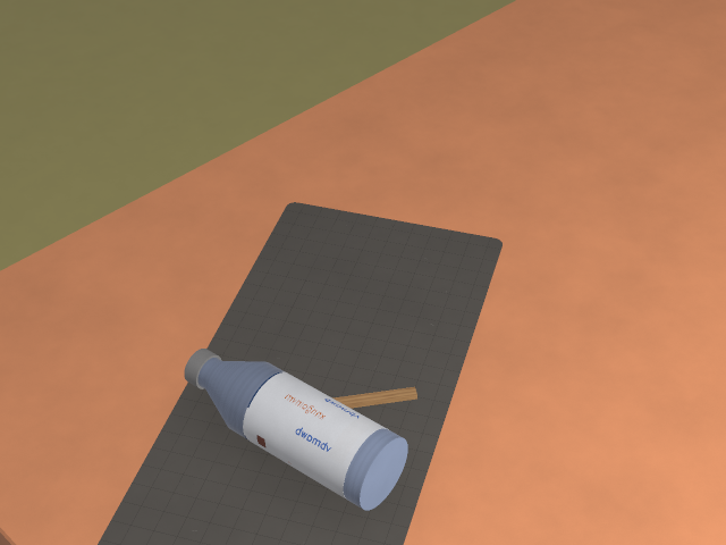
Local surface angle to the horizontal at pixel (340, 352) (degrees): 0
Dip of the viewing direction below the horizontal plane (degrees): 41
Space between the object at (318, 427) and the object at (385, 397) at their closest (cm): 1.9
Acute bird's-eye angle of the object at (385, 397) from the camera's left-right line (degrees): 10
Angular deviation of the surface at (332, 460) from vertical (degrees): 36
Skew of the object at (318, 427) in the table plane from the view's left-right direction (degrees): 37
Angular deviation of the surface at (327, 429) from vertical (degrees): 70
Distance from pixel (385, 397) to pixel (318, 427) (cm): 10.7
